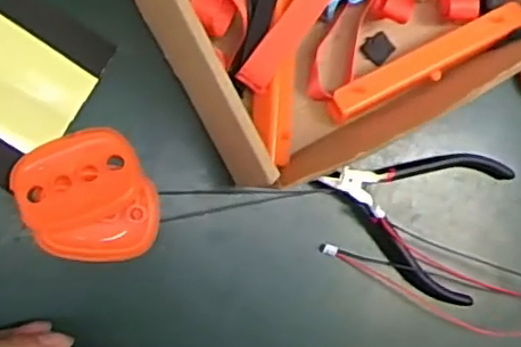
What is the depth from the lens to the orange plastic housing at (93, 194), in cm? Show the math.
Edge pixels: (9, 189), (156, 189)
Real size across the line of sight: about 7.5 cm
Size in pixels = 156 - 9 = 147 px
Focal length: about 670 px
Distance = focal length * real size / size in pixels = 670 * 7.5 / 147 = 34.2 cm
